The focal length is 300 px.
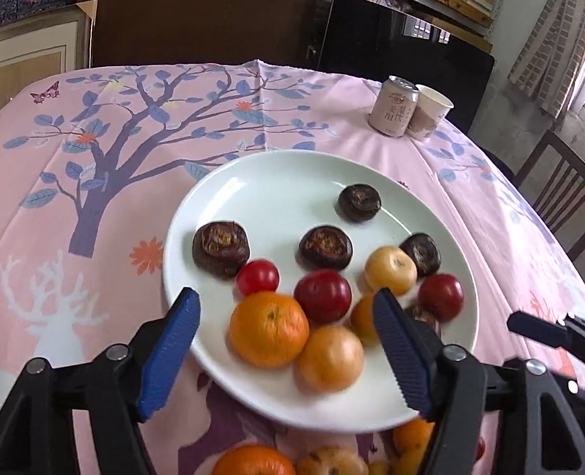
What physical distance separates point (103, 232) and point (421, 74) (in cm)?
137.3

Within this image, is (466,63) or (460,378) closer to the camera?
(460,378)

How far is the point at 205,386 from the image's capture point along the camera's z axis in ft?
0.561

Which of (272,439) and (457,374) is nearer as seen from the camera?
(457,374)

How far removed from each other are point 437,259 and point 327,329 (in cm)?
14.0

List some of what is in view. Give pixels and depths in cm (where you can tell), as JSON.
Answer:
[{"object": "wooden chair", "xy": [570, 193]}, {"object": "drink can", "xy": [393, 106], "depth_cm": 42.4}, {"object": "paper cup", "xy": [430, 111], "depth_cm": 43.2}, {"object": "white plate", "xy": [290, 179], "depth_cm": 29.3}]

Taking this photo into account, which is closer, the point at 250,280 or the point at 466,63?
the point at 250,280

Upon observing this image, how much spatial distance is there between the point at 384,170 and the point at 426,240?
0.153 metres

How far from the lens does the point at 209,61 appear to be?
95.9cm

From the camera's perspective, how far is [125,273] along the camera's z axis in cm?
20.6

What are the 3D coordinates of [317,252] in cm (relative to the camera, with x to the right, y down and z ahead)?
(1.9, 1.2, 23.2)

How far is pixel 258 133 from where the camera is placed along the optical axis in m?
0.375

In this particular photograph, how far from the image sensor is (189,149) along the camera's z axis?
31.8cm

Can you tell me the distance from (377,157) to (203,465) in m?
0.405

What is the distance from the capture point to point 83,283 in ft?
0.618

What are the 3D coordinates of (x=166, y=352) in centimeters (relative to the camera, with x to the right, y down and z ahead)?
(-3.7, 3.5, 8.0)

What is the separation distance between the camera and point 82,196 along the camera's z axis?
0.238 m

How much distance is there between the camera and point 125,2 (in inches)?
26.96
